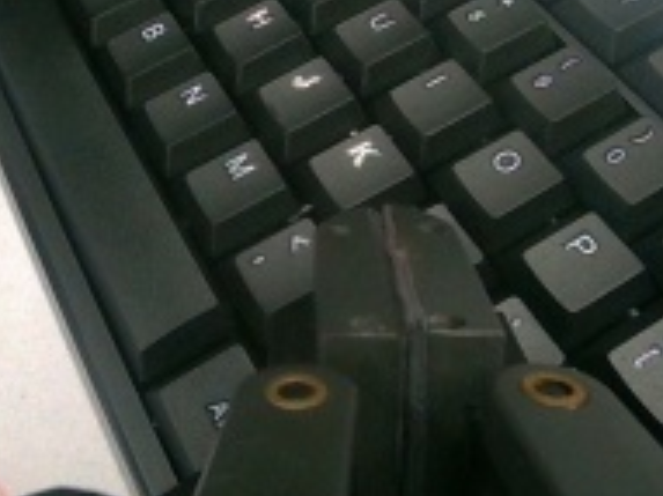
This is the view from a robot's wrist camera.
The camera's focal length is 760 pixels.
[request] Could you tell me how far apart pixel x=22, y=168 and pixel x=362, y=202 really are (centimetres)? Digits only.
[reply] 7
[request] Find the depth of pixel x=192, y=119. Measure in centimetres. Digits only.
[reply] 13
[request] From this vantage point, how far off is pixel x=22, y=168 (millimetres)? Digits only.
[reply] 139
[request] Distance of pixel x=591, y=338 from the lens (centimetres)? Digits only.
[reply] 11
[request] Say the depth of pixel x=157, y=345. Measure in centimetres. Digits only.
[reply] 12
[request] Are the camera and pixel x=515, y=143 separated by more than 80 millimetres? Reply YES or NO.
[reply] YES
